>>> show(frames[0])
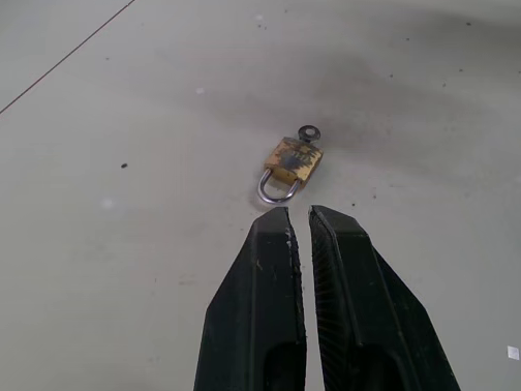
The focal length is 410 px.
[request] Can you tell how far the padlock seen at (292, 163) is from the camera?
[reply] Roughly 20.7 cm.
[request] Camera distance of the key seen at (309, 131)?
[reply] Roughly 23.1 cm.
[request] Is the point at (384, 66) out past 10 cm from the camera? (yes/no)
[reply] Yes.
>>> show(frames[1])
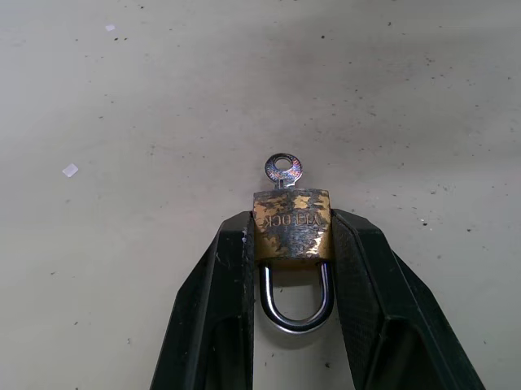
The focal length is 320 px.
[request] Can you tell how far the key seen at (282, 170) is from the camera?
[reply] Roughly 10.9 cm.
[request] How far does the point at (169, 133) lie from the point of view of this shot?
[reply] Roughly 12.7 cm.
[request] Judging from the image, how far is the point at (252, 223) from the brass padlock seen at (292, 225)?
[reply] Roughly 1.2 cm.
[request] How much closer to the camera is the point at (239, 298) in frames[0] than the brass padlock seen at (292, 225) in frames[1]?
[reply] 2.4 cm.
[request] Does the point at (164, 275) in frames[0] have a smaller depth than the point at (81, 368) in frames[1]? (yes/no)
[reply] No.
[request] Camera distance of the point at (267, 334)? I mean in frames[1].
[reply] Roughly 9.3 cm.
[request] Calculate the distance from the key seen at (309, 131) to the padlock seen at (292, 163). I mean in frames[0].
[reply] Roughly 3.4 cm.
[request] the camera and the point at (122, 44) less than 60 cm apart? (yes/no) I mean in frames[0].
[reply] Yes.
